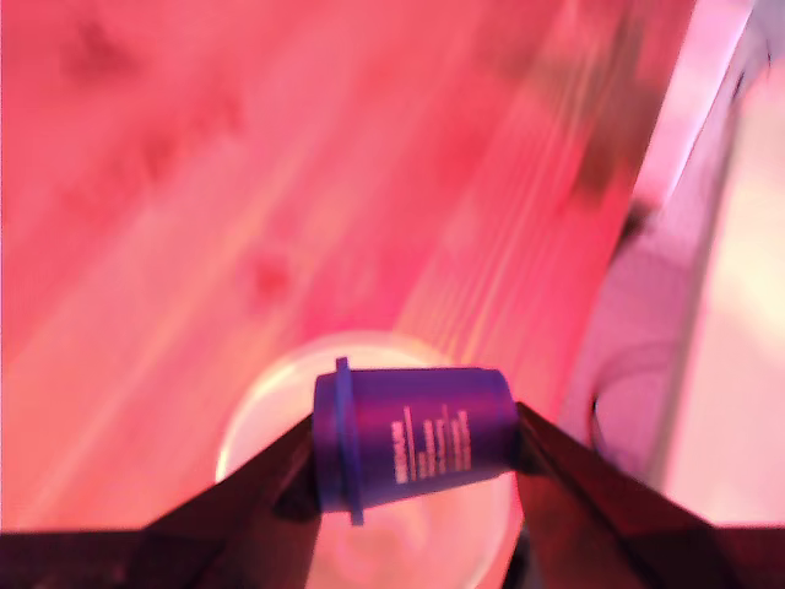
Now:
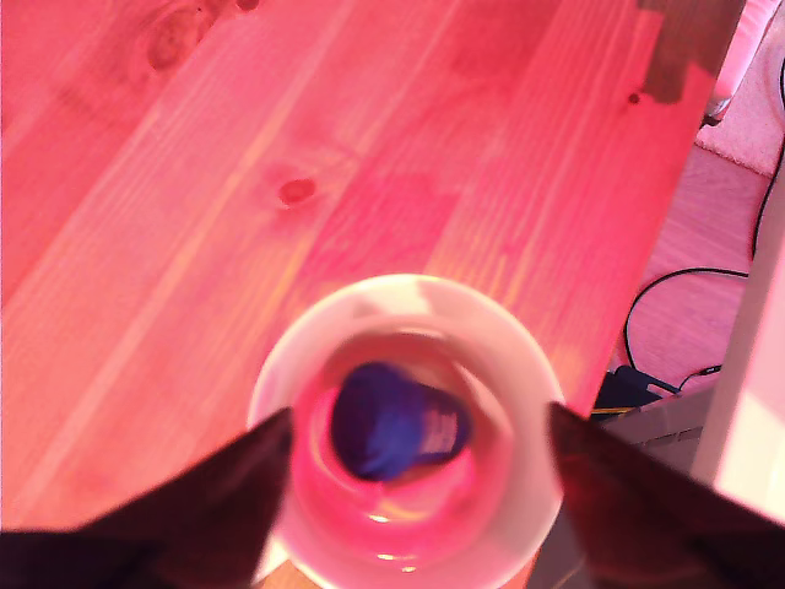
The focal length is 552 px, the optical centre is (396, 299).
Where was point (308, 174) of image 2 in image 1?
[281, 266]
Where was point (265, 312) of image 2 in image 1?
[237, 387]
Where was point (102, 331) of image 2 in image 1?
[83, 406]
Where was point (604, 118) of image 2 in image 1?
[537, 222]
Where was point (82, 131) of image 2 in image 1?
[80, 229]
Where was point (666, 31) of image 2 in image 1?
[586, 153]
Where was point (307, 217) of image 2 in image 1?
[279, 303]
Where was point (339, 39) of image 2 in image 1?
[311, 156]
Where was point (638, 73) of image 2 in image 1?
[564, 186]
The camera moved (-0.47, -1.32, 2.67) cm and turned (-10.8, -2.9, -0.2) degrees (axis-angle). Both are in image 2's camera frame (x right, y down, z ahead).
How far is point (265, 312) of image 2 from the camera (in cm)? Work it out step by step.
Same point in image 1: (237, 387)
Lens distortion: small
With the camera's turn undone = (237, 387) rotated by (10.8, 2.9, 0.2) degrees = (268, 281)
Disparity in y = 281 − 312 = -31 px
Pixels from centre = 281 − 299 = -18 px
Depth = (focal length × move down − pixels from centre × move ahead) ÷ disparity = (552 × (-1.32) − (-18) × 2.67) ÷ (-31) = (-728.64 − (-48.06)) ÷ (-31) = -680.58 ÷ (-31) = 22.0 cm
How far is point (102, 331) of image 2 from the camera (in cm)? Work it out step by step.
Same point in image 1: (83, 406)
Lens distortion: small
With the camera's turn undone = (83, 406) rotated by (10.8, 2.9, 0.2) degrees = (124, 298)
Disparity in y = 298 − 331 = -33 px
Pixels from centre = 298 − 299 = -1 px
Depth = (focal length × move down − pixels from centre × move ahead) ÷ disparity = (552 × (-1.32) − (-1) × 2.67) ÷ (-33) = (-728.64 − (-2.67)) ÷ (-33) = -725.97 ÷ (-33) = 22.0 cm
